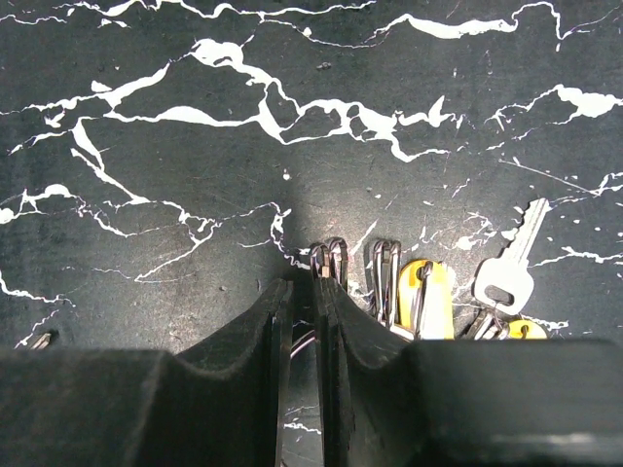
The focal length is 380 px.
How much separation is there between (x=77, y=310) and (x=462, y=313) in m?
0.161

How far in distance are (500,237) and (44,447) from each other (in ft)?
0.566

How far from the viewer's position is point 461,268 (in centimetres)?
16.5

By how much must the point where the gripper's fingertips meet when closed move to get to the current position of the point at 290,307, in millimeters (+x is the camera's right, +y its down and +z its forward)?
(0, 10, -6)

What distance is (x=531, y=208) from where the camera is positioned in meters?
0.167

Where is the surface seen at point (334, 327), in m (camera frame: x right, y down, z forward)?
(0.006, 0.024, 0.103)

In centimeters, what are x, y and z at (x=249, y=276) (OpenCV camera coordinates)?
(-2.6, 1.6, 15.8)

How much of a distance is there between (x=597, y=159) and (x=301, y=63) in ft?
0.451

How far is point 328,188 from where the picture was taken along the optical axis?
16.0 cm

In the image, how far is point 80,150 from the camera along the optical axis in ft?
0.501

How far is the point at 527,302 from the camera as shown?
168mm

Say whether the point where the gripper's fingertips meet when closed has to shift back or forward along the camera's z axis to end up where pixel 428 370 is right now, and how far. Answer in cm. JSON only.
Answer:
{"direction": "back", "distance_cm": 11.0}

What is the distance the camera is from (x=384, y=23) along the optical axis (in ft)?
0.529

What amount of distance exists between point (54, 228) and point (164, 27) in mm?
93

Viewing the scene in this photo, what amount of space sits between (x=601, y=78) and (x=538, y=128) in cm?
3.7

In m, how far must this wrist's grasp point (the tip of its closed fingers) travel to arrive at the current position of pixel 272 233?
0.022

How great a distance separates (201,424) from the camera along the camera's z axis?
4.5cm

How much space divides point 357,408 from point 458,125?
0.137 meters

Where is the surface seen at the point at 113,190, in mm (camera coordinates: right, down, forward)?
(-80, -19, 154)

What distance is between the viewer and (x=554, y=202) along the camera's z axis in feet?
0.551

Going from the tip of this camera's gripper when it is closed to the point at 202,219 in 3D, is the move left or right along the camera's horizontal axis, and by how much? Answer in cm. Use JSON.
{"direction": "left", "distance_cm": 3.7}

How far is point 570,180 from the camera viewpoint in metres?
0.168
